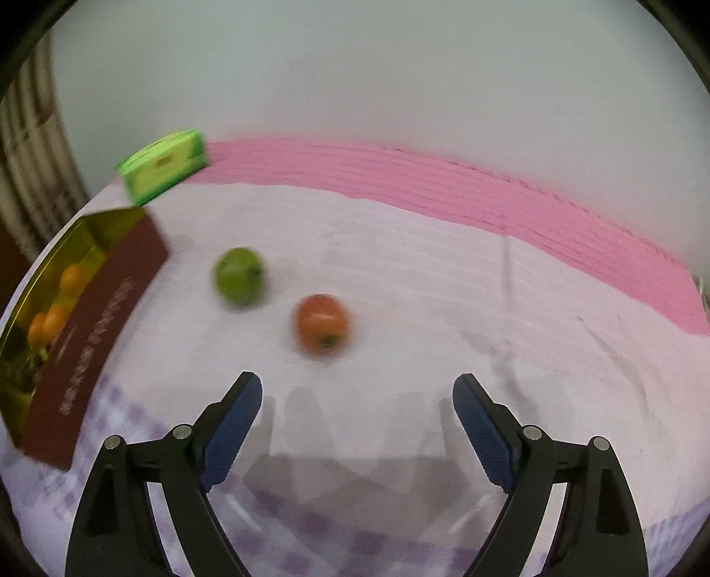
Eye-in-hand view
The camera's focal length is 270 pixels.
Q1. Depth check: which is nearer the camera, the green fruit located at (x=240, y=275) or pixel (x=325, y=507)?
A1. pixel (x=325, y=507)

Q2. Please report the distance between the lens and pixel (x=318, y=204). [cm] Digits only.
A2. 25.5

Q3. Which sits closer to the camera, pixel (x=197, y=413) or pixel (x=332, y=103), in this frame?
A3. pixel (x=197, y=413)

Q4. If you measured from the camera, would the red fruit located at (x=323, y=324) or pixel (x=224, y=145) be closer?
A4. red fruit located at (x=323, y=324)

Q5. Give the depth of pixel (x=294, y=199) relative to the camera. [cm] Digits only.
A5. 26.3

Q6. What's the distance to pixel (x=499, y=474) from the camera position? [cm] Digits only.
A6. 6.1

